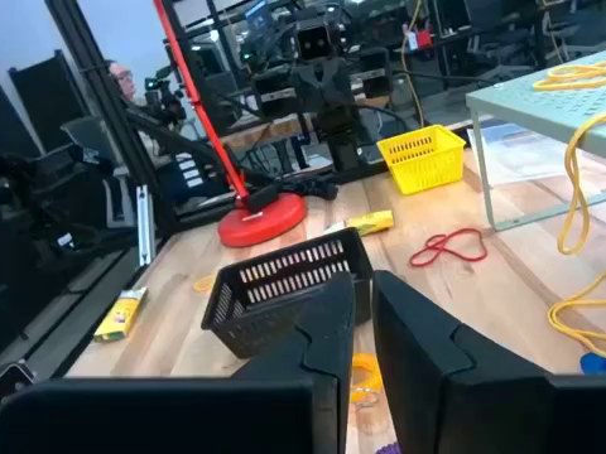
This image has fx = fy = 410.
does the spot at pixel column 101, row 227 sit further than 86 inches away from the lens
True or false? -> False
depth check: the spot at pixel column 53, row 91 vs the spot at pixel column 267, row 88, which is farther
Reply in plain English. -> Of the spot at pixel column 53, row 91 and the spot at pixel column 267, row 88, the camera is farther from the spot at pixel column 53, row 91.
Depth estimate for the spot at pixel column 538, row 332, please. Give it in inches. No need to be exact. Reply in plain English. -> The distance between the camera and the spot at pixel column 538, row 332 comes out to 12 inches.
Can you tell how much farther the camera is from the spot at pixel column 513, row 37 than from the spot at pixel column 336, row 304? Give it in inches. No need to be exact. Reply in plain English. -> Subtracting the depth of the spot at pixel column 336, row 304 from that of the spot at pixel column 513, row 37 gives 155 inches.
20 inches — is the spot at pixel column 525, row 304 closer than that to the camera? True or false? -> True
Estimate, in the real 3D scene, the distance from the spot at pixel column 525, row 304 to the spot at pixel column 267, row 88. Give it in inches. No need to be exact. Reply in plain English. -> In the real scene, the spot at pixel column 525, row 304 and the spot at pixel column 267, row 88 are separated by 17 inches, point to point.
